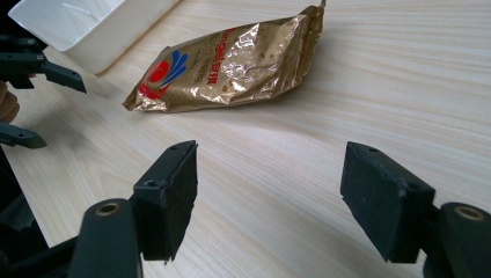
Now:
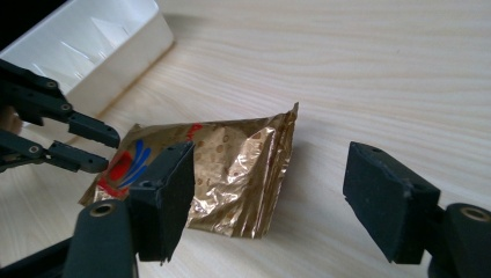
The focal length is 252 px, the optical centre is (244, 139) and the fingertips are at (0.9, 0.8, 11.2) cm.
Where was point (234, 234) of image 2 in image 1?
[273, 96]
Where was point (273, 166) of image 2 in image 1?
[306, 41]
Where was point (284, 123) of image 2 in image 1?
[313, 13]
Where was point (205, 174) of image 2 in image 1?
[242, 63]
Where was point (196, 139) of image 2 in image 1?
[232, 37]
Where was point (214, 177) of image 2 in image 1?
[251, 63]
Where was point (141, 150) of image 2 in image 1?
[178, 57]
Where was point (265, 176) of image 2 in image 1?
[300, 46]
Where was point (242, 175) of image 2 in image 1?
[277, 55]
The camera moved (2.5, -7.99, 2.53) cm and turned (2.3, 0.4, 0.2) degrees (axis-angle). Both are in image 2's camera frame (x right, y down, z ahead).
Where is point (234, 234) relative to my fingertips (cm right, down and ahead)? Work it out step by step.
In image 1: (273, 96)
Lens distortion: small
Corrected for the turn = (273, 96) rotated by (-2.3, -0.4, -0.2) degrees = (271, 106)
Shift in y = 106 - 234 = -128 px
Pixels from centre = 106 - 139 = -33 px
Depth = (focal length * move down - pixels from centre * move ahead) / shift = (252 * (-7.99) - (-33) * 2.53) / (-128) = (-2013.48 - (-83.49)) / (-128) = -1929.99 / (-128) = 15.1 cm
Right of the camera = (x - centre x) * depth / focal length = (234 - 244) * 15.1 / 252 = -0.6 cm
Down from the camera = (y - centre y) * depth / focal length = (234 - 139) * 15.1 / 252 = 5.7 cm
Offset = (right, down, depth) - fingertips = (-0.6, 5.7, 15.1) - (0.9, 0.8, 11.2) = (-1.5, 4.9, 3.9) cm
Would closing now pinch that exact spot? no
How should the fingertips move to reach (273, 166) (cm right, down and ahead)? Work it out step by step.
In image 1: (306, 41)
Lens distortion: small
Corrected for the turn = (306, 41) rotated by (-2.3, -0.4, -0.2) degrees = (303, 52)
Shift in y = 52 - 166 = -114 px
Pixels from centre = 52 - 139 = -87 px
Depth = (focal length * move down - pixels from centre * move ahead) / shift = (252 * (-7.99) - (-87) * 2.53) / (-114) = (-2013.48 - (-220.11)) / (-114) = -1793.37 / (-114) = 15.7 cm
Right of the camera = (x - centre x) * depth / focal length = (273 - 244) * 15.7 / 252 = 1.8 cm
Down from the camera = (y - centre y) * depth / focal length = (166 - 139) * 15.7 / 252 = 1.7 cm
Offset = (right, down, depth) - fingertips = (1.8, 1.7, 15.7) - (0.9, 0.8, 11.2) = (0.9, 0.9, 4.5) cm
Would closing now pinch that exact spot? no
